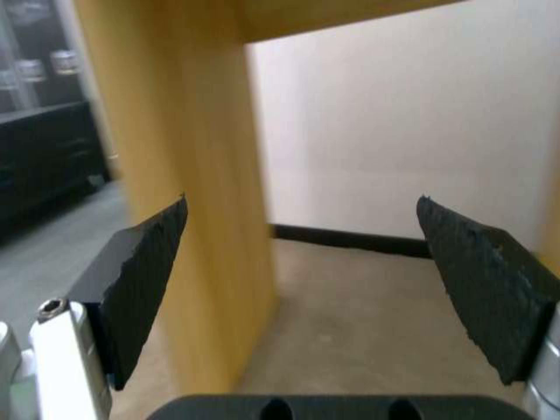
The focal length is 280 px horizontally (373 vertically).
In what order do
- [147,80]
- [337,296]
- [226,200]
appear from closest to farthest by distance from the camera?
[147,80] → [226,200] → [337,296]

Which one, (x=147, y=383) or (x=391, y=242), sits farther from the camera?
(x=391, y=242)

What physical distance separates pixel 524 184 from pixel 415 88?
1.135ft

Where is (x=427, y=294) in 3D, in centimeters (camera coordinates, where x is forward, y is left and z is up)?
(79.6, -41.7, -18.2)

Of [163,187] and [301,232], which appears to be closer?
[163,187]

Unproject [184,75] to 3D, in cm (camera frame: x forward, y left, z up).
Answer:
(51.7, 17.8, 18.5)

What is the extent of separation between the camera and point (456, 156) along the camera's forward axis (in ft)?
2.61

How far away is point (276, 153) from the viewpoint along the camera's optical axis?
3.341ft

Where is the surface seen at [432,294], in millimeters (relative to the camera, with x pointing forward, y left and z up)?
(794, -429, -182)

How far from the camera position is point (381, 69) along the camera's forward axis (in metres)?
0.80

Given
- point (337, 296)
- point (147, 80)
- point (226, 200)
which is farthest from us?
point (337, 296)

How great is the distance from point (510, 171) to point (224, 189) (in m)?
0.76

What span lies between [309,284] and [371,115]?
17.26 inches

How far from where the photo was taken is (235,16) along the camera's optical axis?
24.65 inches

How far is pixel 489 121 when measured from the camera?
74.0 centimetres

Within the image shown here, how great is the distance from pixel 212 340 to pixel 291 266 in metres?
0.41

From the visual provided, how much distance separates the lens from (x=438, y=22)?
0.72 metres

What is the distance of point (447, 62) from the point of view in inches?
29.01

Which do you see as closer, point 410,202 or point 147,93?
point 147,93

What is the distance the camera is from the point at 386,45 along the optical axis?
778mm

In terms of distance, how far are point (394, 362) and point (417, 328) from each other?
0.11 metres

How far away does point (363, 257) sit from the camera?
38.32 inches

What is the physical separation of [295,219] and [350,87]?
408 millimetres
